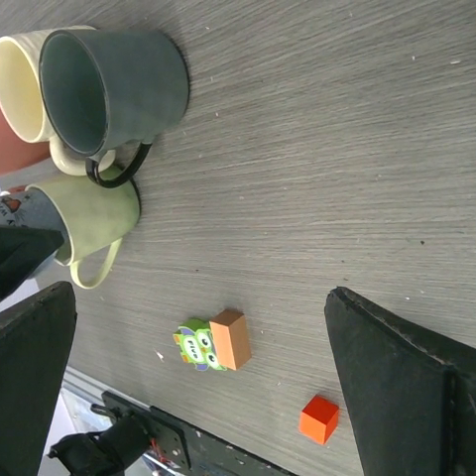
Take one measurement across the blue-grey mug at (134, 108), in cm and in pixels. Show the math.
Physical span ≈ 11.3 cm
Opposite edges: (46, 108), (185, 108)
Apparent span = 185 − 46 = 139 px
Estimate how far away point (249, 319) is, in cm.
40.9
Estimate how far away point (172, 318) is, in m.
0.50
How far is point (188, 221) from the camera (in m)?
0.41
